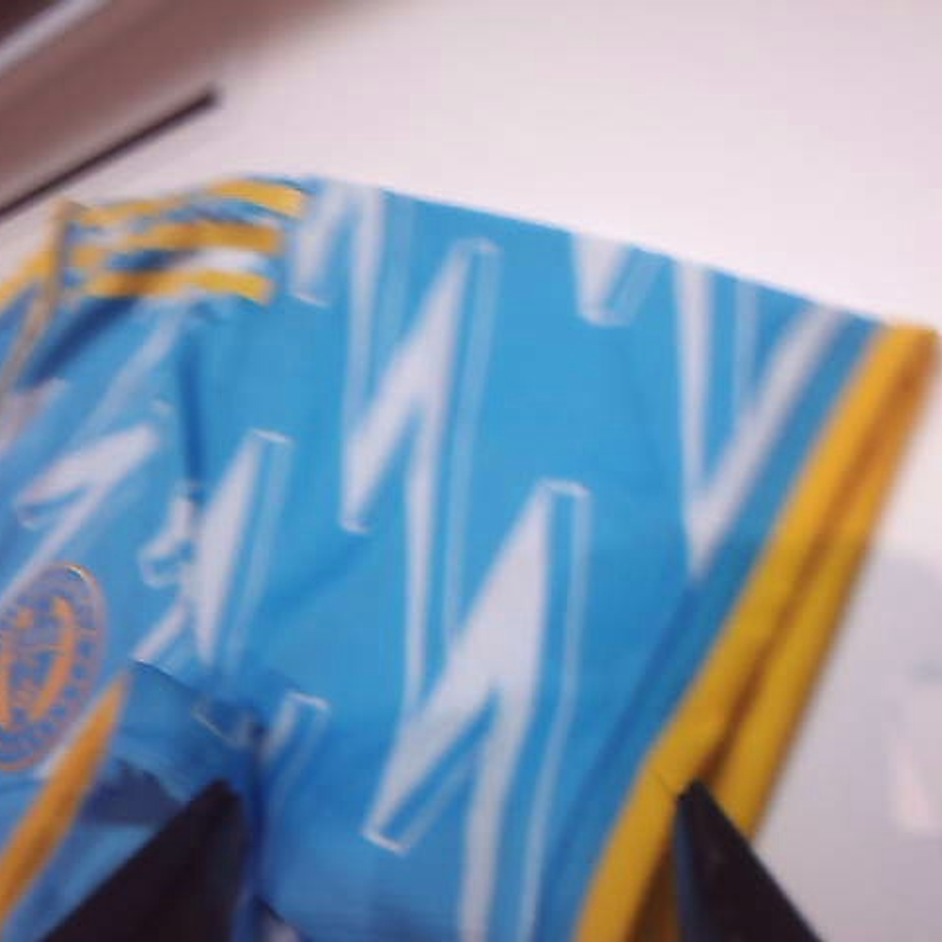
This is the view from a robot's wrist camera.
the soccer jersey at (x=420, y=521) from gripper fingertips (inches) ... 6
